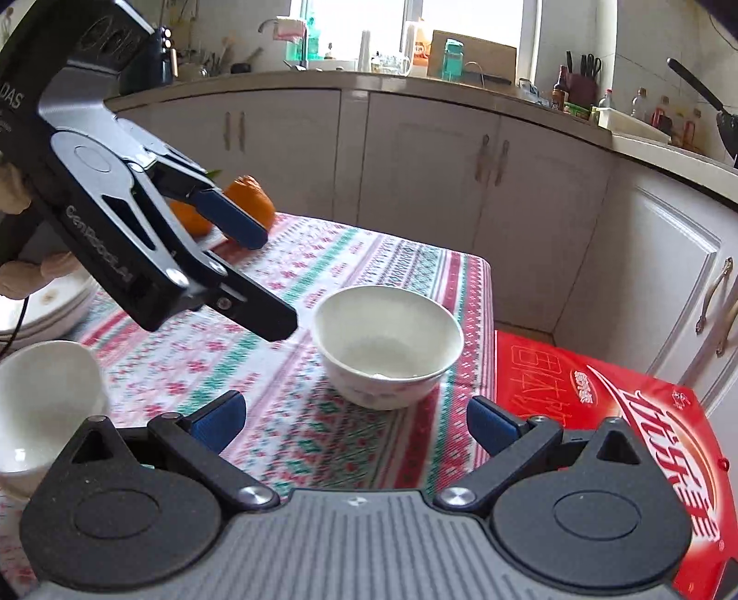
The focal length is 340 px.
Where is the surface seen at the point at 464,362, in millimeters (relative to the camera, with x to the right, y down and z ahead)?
(96, 41, 299)

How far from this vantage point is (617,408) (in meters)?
0.266

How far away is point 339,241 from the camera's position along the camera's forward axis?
0.482m

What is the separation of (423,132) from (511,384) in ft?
2.711

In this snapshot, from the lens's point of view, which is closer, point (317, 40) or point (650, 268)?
point (650, 268)

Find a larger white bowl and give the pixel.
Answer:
[41,402]

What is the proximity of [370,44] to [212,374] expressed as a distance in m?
1.405

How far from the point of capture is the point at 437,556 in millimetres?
40

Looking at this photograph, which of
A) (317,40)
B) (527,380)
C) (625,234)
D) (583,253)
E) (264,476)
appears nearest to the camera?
(264,476)

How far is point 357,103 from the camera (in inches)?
33.93

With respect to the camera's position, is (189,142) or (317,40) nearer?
(189,142)

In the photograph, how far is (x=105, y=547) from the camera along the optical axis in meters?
0.032

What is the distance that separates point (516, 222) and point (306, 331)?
86.9 centimetres

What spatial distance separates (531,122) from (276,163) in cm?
80.0

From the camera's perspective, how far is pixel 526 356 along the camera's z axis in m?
0.325

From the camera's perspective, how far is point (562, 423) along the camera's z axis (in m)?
0.253

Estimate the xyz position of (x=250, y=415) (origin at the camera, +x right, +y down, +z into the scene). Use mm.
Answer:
(-77, 70, 230)

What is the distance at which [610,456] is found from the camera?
0.067m
